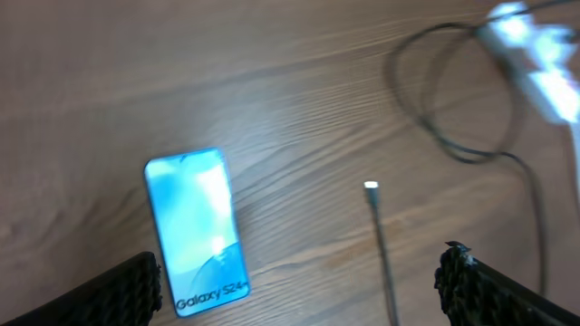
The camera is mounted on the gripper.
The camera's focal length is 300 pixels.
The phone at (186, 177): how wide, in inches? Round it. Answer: 3 in
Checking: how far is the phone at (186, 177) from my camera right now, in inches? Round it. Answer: 12 in
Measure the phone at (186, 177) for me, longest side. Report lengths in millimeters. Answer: 156 mm
